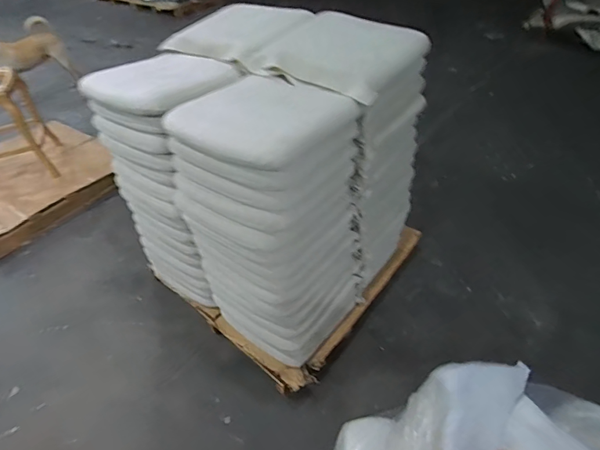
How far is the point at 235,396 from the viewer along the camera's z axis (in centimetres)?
152.1

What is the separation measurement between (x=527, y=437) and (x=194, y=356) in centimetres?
122.0

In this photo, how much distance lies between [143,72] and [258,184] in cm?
65.4

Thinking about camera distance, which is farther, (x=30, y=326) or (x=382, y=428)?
(x=30, y=326)

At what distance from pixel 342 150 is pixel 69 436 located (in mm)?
1429

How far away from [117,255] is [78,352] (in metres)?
0.534

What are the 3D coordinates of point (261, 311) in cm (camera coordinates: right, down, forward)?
(-13.0, 29.5, 134.2)

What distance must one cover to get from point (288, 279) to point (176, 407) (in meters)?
0.737

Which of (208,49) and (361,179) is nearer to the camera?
(361,179)

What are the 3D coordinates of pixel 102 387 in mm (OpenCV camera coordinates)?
(-794, 652, 1574)

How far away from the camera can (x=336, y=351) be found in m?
1.569

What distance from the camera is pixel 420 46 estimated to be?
1232 mm

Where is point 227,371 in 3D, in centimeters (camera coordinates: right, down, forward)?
(-29.8, 60.0, 160.4)

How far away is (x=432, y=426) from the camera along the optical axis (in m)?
0.908

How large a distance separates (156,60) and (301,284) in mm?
916

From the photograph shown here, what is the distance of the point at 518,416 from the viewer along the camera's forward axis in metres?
0.985

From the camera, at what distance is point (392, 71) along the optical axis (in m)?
1.298

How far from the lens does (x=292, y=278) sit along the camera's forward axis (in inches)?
49.28

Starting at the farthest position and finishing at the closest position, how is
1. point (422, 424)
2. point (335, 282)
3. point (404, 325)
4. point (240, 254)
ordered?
1. point (404, 325)
2. point (335, 282)
3. point (240, 254)
4. point (422, 424)

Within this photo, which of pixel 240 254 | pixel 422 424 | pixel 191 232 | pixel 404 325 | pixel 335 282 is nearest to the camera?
pixel 422 424

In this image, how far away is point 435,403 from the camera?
3.038 ft

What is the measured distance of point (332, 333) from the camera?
60.48 inches

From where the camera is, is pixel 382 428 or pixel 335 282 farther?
pixel 335 282
